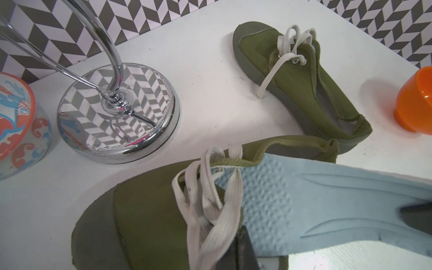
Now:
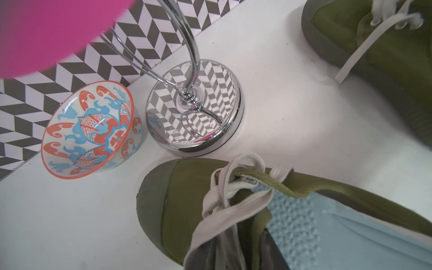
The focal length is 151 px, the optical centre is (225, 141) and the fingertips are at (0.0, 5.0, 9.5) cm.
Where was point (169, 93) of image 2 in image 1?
[97, 94]
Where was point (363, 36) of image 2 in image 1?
[272, 64]
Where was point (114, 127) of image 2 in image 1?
[6, 129]
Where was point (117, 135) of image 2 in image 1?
[11, 140]
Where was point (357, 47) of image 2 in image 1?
[268, 72]
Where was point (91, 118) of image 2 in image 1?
out of view
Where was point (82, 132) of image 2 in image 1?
out of view
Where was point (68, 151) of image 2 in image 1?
out of view
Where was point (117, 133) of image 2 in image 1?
[10, 138]
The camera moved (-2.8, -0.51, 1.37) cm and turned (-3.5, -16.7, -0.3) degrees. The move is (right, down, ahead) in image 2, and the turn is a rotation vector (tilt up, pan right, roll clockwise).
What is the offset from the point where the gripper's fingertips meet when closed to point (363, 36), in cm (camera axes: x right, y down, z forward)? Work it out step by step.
Match in image 1: (272, 64)
Lens distortion: small
With the camera's turn undone = (272, 64) rotated by (3.5, 16.7, 0.3) degrees = (330, 39)
Parallax in x = 330 - 363 = -33 px
Pixels from centre = 330 - 225 = 105 px
Depth = (focal length * move right - pixels from centre * move ahead) / parallax = (151 * (-2.8) - 105 * 1.37) / (-33) = (-422.8 - 143.85) / (-33) = -566.65 / (-33) = 17.2 cm
Right of the camera ≈ 15.6 cm
Down from the camera ≈ -11.3 cm
Offset = (right, down, depth) - fingertips = (15.6, -11.3, 17.2) - (0.0, 5.0, 9.5) = (15.6, -16.3, 7.7) cm
Would the fingertips close on that exact spot? no
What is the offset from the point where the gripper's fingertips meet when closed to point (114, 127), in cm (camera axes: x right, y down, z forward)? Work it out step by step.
Match in image 1: (6, 129)
Lens distortion: small
With the camera's turn undone = (6, 129) rotated by (3.5, 16.7, 0.3) degrees = (103, 123)
Parallax in x = 103 - 114 = -11 px
Pixels from centre = 103 - 225 = -122 px
Depth = (focal length * move right - pixels from centre * move ahead) / parallax = (151 * (-2.8) - (-122) * 1.37) / (-11) = (-422.8 - (-167.14)) / (-11) = -255.66 / (-11) = 23.2 cm
Right of the camera ≈ -17.2 cm
Down from the camera ≈ -2.1 cm
Offset = (right, down, depth) - fingertips = (-17.2, -2.1, 23.2) - (0.0, 5.0, 9.5) = (-17.2, -7.1, 13.7) cm
Would the fingertips close on that exact spot? no
